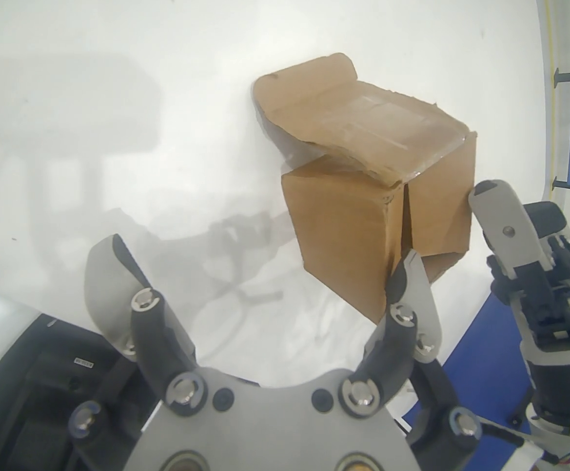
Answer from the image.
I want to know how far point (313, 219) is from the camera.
0.147 m
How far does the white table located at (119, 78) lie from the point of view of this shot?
0.101 m
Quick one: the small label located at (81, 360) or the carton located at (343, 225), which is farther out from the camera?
The small label
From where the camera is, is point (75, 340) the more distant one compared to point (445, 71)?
Yes
